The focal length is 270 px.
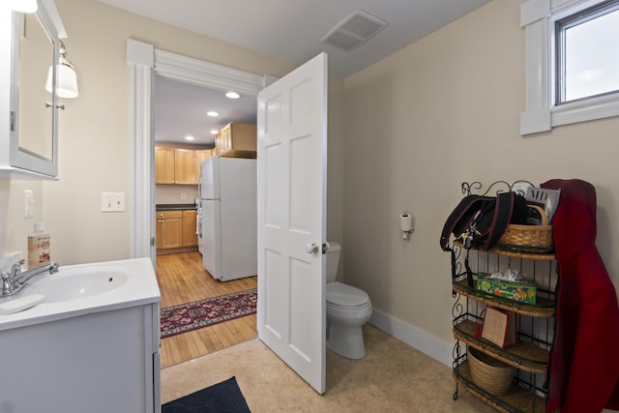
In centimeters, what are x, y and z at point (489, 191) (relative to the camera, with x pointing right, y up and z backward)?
(113, 9, -168)

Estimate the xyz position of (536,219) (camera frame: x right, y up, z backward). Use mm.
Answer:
(1079, -60, -1283)

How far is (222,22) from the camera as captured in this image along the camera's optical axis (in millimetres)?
1851

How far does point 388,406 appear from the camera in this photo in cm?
155

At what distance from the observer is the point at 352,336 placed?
2.01 meters

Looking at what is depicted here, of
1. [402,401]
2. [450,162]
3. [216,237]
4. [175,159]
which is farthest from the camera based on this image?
[175,159]

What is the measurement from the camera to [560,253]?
3.85ft

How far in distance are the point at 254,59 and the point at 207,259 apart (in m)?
3.03

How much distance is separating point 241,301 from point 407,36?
301 centimetres

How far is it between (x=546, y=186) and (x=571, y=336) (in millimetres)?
699

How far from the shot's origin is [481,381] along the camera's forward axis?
1.44m

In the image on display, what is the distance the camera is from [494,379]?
1.39 m

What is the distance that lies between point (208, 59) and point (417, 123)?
1.65 m

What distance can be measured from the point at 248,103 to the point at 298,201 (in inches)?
87.3

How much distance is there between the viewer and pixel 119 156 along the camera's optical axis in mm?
1723

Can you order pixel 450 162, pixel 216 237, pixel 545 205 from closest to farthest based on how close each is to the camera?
pixel 545 205 → pixel 450 162 → pixel 216 237

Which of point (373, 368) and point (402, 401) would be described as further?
point (373, 368)

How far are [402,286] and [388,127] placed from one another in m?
1.34

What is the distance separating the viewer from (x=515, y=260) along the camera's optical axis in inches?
61.7

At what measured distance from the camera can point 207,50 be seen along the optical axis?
2.02 metres

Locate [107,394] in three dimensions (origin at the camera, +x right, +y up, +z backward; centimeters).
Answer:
(-67, -62, -89)

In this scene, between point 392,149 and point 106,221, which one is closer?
point 106,221
